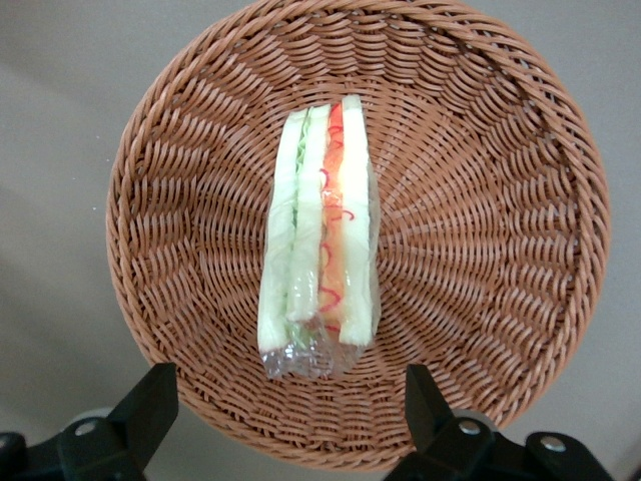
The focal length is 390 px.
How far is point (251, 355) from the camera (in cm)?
29.0
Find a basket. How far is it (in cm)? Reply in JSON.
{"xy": [481, 200], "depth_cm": 25.6}
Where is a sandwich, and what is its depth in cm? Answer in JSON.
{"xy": [321, 235], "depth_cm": 17.6}
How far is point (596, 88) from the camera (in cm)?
24.9
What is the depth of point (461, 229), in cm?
25.7
